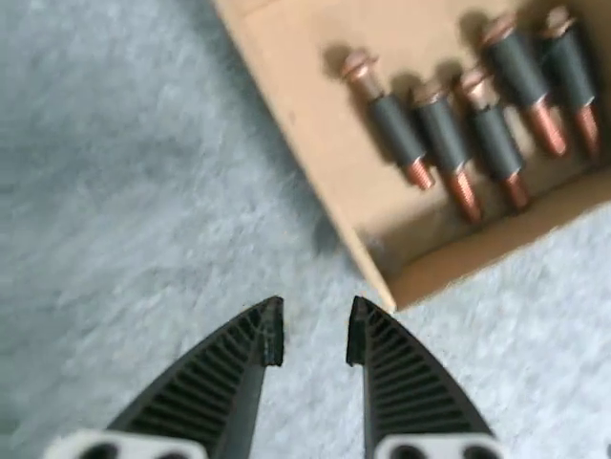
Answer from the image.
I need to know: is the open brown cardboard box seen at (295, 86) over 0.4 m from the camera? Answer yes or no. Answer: No.
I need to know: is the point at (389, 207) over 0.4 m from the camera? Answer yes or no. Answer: No.
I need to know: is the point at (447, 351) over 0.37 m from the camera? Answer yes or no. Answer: No.
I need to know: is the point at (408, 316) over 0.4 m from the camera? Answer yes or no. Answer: No.
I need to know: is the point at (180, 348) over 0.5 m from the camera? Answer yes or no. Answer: No.
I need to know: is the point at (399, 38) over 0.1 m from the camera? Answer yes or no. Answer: Yes.
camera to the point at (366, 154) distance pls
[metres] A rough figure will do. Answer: 0.22
